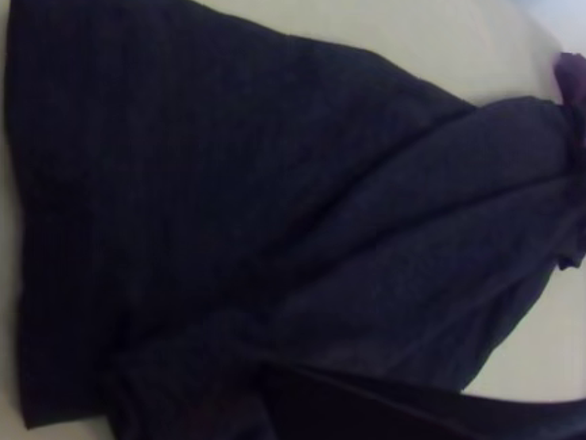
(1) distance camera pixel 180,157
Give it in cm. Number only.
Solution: 14.9
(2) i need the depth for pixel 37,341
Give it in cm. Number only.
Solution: 11.6
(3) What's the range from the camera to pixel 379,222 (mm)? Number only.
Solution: 207
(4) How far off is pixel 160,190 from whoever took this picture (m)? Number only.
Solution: 0.141
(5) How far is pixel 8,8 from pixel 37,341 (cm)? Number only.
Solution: 11.2
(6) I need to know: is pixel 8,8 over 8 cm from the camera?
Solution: Yes.
